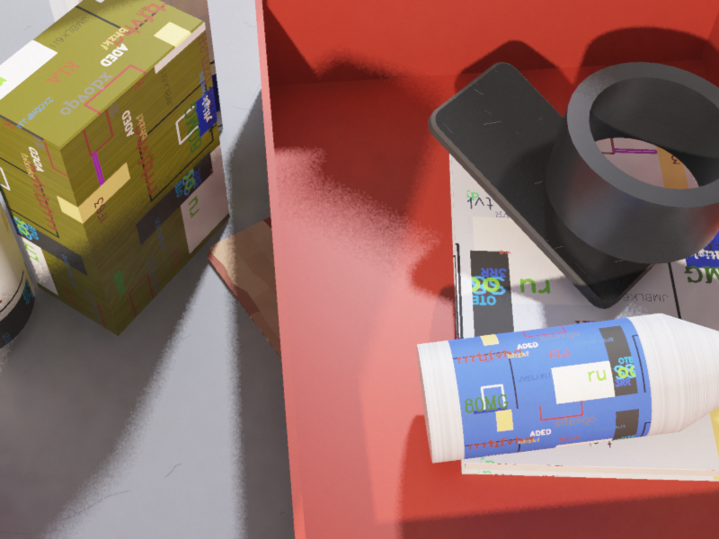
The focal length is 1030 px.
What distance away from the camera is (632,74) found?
21.59 inches

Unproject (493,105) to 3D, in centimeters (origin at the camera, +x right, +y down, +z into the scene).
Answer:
(7.5, -9.2, 57.9)

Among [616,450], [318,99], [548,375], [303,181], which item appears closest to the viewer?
[548,375]

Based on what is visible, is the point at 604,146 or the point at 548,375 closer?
the point at 548,375

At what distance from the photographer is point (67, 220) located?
0.491 metres

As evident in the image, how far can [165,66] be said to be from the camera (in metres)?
0.482

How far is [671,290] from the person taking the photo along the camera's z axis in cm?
56.8

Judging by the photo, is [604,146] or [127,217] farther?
[604,146]

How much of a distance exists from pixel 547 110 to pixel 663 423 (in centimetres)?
19.7

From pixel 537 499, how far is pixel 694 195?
16.7 centimetres

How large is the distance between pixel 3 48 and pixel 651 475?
49.5 cm

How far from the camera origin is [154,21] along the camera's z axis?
0.492 metres

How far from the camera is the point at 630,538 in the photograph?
1.629 ft

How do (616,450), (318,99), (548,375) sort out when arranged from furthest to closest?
(318,99) → (616,450) → (548,375)

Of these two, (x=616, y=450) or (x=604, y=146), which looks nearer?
(x=616, y=450)

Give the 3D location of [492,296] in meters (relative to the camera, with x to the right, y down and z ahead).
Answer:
(0.073, 0.014, 0.563)

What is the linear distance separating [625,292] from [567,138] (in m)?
0.094

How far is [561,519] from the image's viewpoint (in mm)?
501

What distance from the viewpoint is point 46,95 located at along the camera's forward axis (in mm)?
461

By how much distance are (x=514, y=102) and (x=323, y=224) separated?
0.130 metres

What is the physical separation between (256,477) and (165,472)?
4.6cm

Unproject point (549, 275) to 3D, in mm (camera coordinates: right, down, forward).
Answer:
(105, 3, 572)

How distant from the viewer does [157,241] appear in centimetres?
55.2
